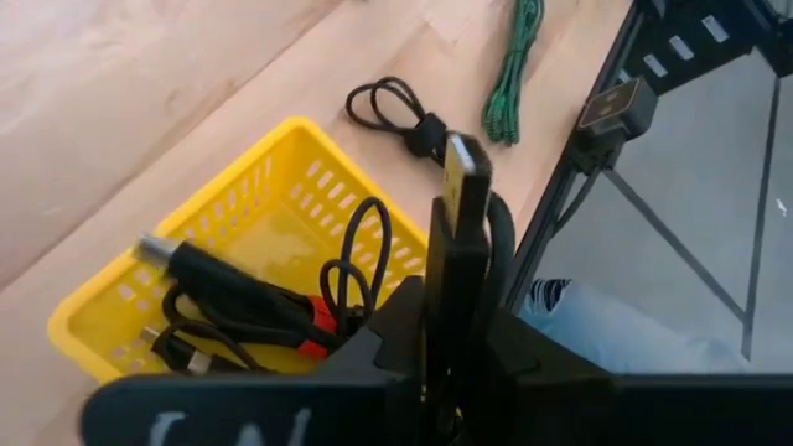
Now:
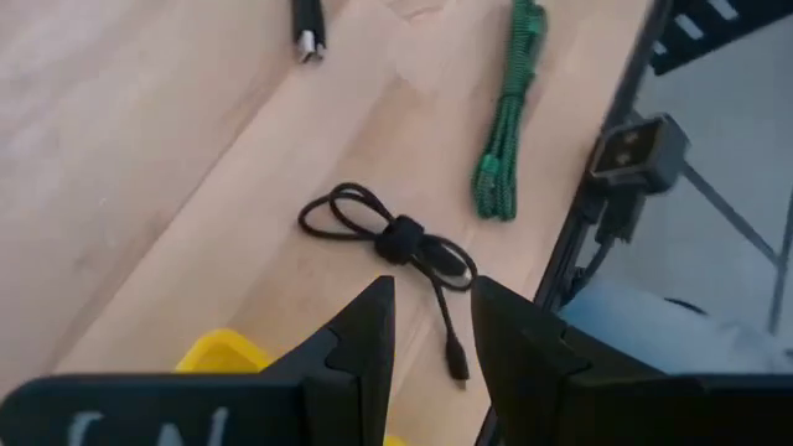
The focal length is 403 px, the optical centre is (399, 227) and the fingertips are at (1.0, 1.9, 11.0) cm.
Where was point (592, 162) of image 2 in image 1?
[580, 119]
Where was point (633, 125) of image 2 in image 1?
[614, 89]
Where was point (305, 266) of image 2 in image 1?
[345, 146]
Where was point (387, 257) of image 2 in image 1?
[413, 151]
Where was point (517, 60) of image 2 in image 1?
[520, 29]
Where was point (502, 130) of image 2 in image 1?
[508, 75]
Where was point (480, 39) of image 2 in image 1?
[489, 14]
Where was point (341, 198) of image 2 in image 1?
[384, 89]
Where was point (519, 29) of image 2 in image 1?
[522, 8]
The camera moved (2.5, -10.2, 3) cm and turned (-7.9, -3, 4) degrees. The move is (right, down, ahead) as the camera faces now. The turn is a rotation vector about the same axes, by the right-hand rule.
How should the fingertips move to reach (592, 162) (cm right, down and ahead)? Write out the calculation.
Same point in image 1: (580, 119)
Lens distortion: small
Without the rotation = (580, 119) rotated by (7.9, 3, -4) degrees = (606, 39)
Parallax in y = 39 − 162 = -123 px
Pixels from centre = 39 − 227 = -188 px
Depth = (focal length × move down − pixels from centre × move ahead) ÷ parallax = (403 × (-10.2) − (-188) × 3) ÷ (-123) = (-4110.6 − (-564)) ÷ (-123) = -3546.6 ÷ (-123) = 28.8 cm
Right of the camera ≈ 14.0 cm
Down from the camera ≈ -4.7 cm
Offset = (right, down, depth) − fingertips = (14.0, -4.7, 28.8) − (1.0, 1.9, 11.0) = (13.0, -6.6, 17.8) cm
Between the fingers? no
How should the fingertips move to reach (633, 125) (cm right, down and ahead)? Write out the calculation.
Same point in image 1: (614, 89)
Lens distortion: small
Without the rotation = (614, 89) rotated by (7.9, 3, -4) degrees = (644, 1)
Parallax in y = 1 − 125 = -124 px
Pixels from centre = 1 − 227 = -226 px
Depth = (focal length × move down − pixels from centre × move ahead) ÷ parallax = (403 × (-10.2) − (-226) × 3) ÷ (-124) = (-4110.6 − (-678)) ÷ (-124) = -3432.6 ÷ (-124) = 27.7 cm
Right of the camera ≈ 16.3 cm
Down from the camera ≈ -7.1 cm
Offset = (right, down, depth) − fingertips = (16.3, -7.1, 27.7) − (1.0, 1.9, 11.0) = (15.3, -9.0, 16.7) cm
Between the fingers? no
